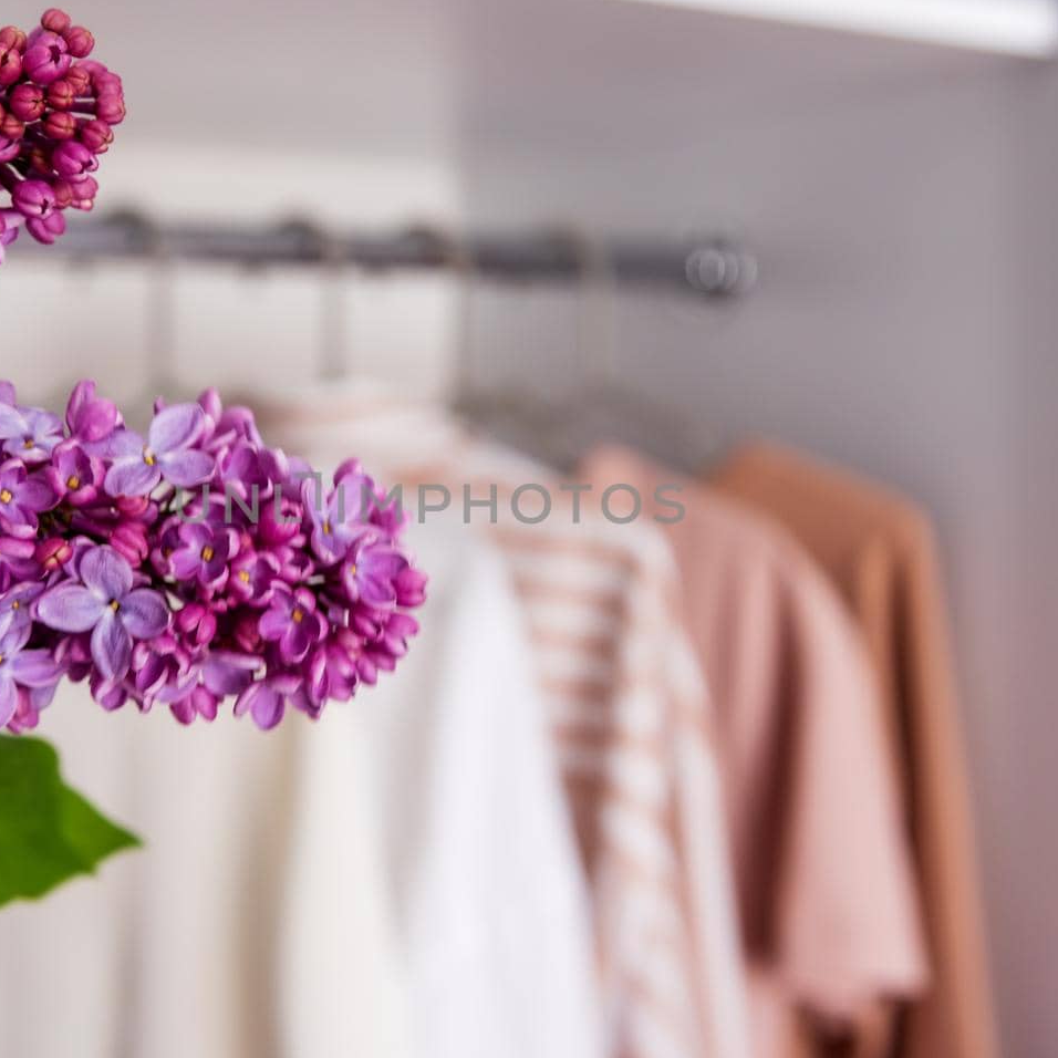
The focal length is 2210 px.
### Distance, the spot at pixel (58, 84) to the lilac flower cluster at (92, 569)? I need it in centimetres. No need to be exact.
9 cm.

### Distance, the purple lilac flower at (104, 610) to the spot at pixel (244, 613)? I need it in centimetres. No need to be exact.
3 cm.

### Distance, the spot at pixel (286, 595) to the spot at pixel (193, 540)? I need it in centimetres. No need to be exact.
2 cm.

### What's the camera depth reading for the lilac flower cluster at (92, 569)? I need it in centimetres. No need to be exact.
42 cm.

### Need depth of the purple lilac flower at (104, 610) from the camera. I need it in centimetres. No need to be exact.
42 cm.

